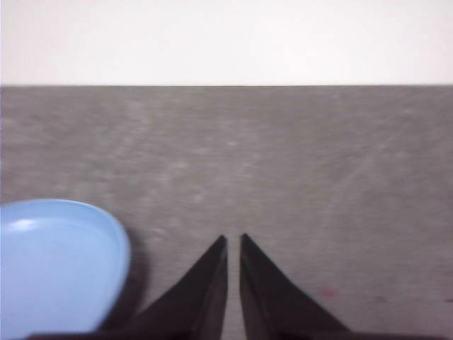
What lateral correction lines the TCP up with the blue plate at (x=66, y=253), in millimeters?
149 millimeters left.
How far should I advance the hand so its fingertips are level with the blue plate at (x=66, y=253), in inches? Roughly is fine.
5 inches.
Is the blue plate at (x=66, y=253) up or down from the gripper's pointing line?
Down.
